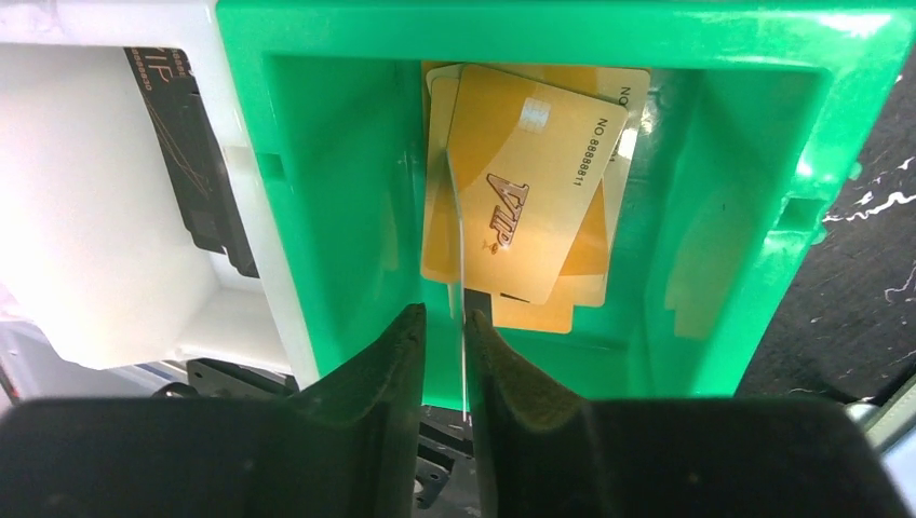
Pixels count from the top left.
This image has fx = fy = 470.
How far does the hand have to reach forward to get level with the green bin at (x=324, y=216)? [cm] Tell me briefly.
0.9 cm in the pointing direction.

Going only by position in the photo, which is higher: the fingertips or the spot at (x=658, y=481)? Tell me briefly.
In the photo, the fingertips appear higher than the spot at (x=658, y=481).

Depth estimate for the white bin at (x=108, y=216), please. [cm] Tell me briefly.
About 19.2 cm.

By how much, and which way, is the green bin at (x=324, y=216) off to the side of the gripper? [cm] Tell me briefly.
Should be 3.1 cm left.

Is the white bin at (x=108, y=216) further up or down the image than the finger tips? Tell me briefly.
The white bin at (x=108, y=216) is further up in the image.

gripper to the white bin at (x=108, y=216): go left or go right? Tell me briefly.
Left, no doubt.

